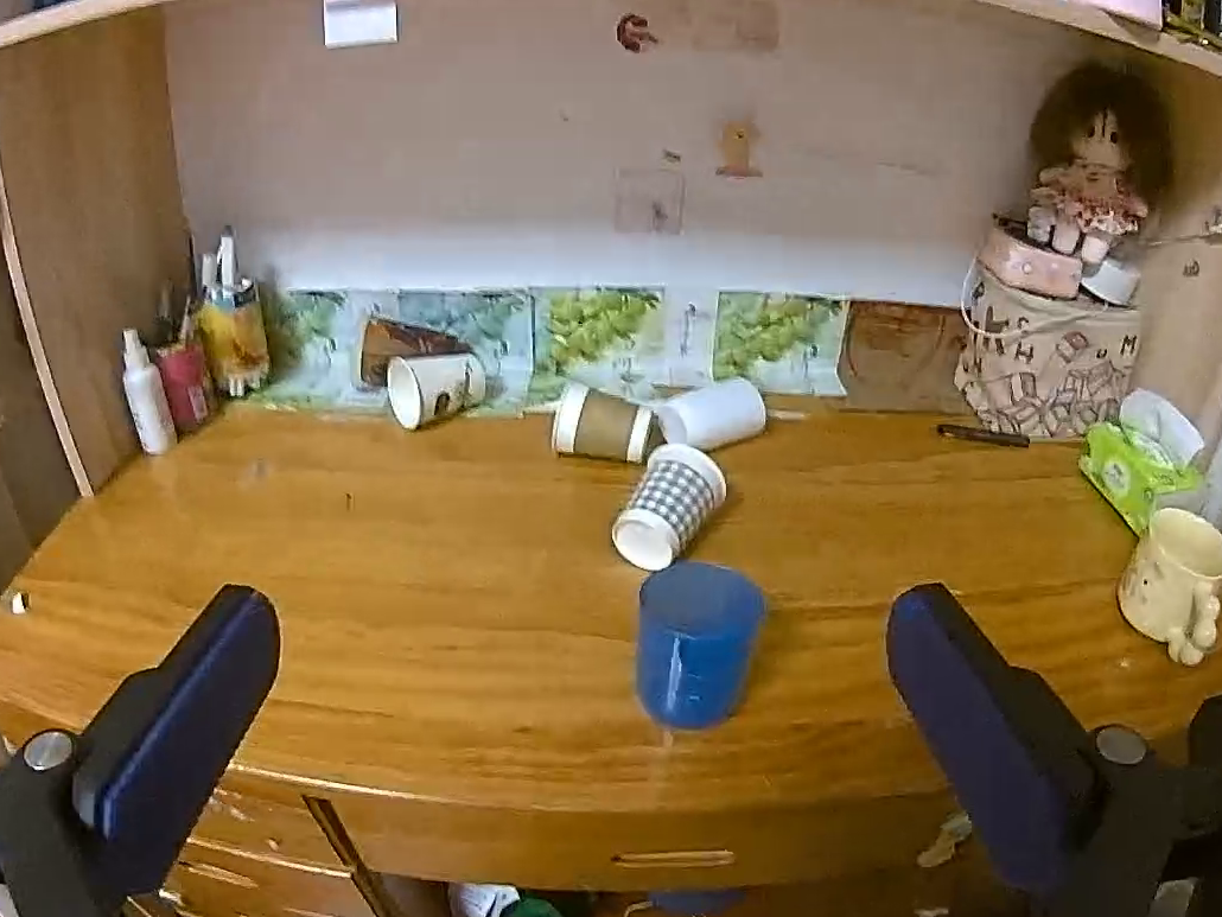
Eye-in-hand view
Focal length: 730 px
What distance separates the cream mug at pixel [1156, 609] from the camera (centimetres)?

42.6 centimetres

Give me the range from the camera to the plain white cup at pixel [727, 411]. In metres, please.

0.687 metres

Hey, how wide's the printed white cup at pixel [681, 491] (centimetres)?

6.1 centimetres

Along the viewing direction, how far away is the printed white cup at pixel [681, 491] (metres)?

0.555 metres

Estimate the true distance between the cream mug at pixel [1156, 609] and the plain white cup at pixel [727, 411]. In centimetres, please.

44.1 centimetres

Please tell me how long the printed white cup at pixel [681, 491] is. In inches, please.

4.1 inches

